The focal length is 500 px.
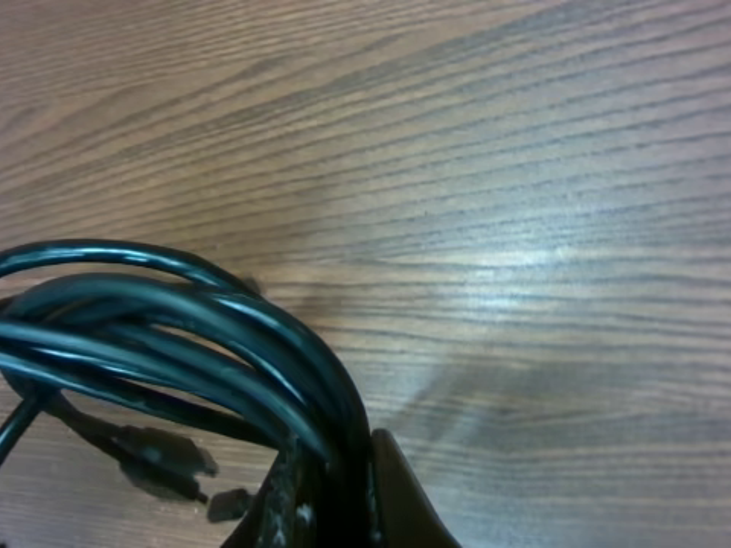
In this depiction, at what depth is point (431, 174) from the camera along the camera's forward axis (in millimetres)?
248

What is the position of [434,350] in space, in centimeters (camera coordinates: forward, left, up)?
(24.0, -3.3, -3.7)

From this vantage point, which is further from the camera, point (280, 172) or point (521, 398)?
point (280, 172)

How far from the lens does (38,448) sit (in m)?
0.306

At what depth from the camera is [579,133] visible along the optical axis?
0.229 metres

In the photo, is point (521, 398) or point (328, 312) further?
point (328, 312)

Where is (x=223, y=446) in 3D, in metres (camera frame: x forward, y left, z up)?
(0.269, 0.078, -0.094)

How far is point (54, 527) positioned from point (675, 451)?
34.2cm

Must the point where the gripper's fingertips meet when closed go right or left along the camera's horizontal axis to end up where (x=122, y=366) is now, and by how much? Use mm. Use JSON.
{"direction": "left", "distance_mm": 45}

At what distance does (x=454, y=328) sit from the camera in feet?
0.781

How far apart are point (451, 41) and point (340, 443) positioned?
226 mm

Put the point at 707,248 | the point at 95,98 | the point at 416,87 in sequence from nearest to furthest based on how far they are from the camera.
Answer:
1. the point at 707,248
2. the point at 416,87
3. the point at 95,98

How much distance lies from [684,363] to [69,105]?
0.382 metres

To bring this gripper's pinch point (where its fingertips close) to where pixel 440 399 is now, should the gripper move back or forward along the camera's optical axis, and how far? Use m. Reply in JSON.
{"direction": "forward", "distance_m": 0.142}

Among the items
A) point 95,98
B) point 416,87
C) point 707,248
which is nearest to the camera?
point 707,248

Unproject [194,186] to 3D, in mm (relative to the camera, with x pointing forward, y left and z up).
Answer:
(288, 101, 51)

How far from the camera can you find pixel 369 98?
0.261m

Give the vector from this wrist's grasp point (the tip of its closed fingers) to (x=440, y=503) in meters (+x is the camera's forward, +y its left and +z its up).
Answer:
(0.138, -0.037, -0.074)

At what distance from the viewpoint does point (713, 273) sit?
0.209 metres

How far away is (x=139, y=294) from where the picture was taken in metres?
0.097

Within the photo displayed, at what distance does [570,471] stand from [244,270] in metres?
0.189

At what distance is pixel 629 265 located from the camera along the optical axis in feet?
0.716

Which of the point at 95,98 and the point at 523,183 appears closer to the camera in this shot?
the point at 523,183

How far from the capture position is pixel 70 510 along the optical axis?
0.967 feet

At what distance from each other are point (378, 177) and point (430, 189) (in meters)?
0.028

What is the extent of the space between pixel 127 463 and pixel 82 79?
246mm

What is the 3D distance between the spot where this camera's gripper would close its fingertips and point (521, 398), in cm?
15.2
